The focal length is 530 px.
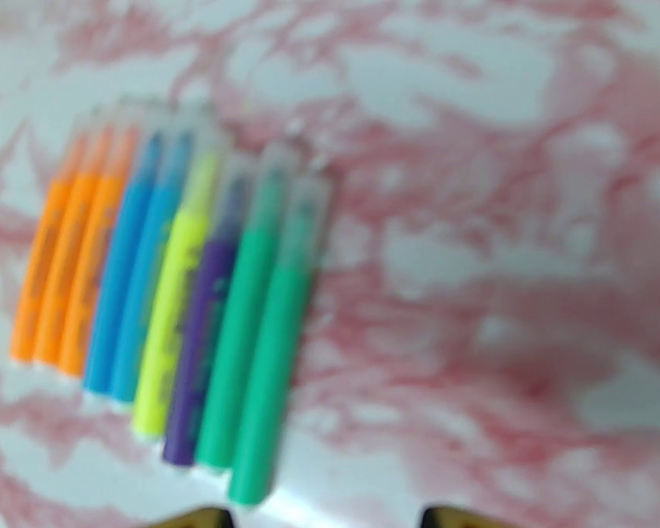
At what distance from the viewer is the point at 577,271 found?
172 mm

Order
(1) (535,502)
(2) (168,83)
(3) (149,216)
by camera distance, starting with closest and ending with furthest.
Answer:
(1) (535,502), (3) (149,216), (2) (168,83)

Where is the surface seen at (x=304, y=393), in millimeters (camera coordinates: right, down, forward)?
(-10, 49, 194)

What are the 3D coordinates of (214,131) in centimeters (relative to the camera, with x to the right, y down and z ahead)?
(-4.9, -5.7, 21.4)

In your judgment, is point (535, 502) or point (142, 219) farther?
point (142, 219)

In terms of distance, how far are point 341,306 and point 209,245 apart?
0.06 m

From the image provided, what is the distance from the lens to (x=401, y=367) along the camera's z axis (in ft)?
0.61

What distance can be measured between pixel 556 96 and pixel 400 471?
15.5 centimetres

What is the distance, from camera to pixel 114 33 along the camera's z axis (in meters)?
0.24

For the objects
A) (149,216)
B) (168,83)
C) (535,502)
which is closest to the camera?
(535,502)

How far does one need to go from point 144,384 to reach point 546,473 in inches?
6.30

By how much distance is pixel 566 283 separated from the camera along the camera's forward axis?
17.3cm

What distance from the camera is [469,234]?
0.604ft

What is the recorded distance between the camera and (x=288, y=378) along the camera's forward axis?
187 mm

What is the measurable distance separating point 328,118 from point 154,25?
11.5 cm

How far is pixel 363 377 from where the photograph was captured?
18.9 centimetres

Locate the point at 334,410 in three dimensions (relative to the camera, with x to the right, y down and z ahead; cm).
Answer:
(0.2, 5.5, 19.0)

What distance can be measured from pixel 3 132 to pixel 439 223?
0.26 metres

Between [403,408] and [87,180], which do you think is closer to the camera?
[403,408]

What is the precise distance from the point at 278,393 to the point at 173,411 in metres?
0.04

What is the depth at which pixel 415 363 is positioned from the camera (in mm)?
184

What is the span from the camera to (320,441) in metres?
0.19

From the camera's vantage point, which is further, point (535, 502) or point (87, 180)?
point (87, 180)
